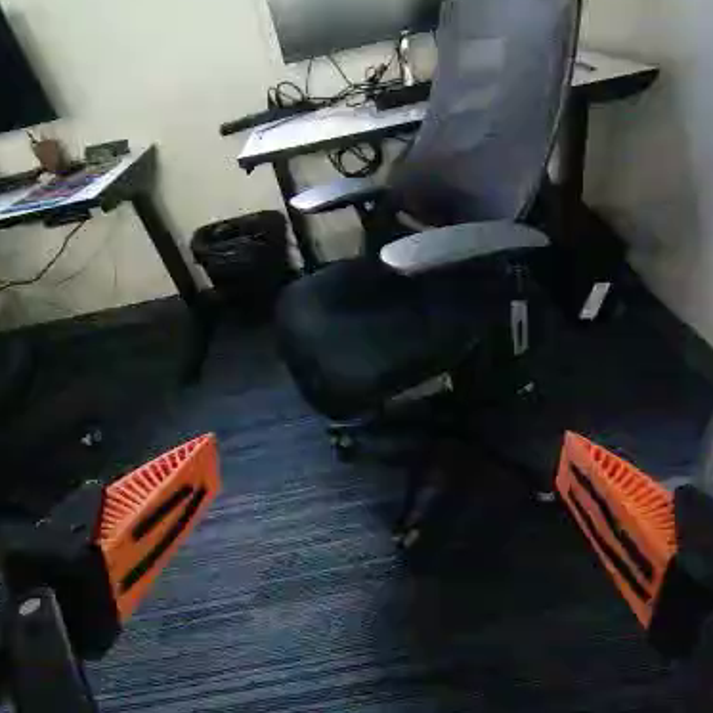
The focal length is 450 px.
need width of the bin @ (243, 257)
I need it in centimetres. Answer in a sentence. The width across the bin @ (243, 257) works out to 32.6 centimetres.
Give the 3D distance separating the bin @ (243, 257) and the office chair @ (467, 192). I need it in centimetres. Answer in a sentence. From the bin @ (243, 257) to the office chair @ (467, 192) it is 120.6 centimetres.
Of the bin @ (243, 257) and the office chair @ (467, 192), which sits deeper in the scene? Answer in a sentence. Comparing the bin @ (243, 257) with the office chair @ (467, 192), the object at greater depth is the bin.
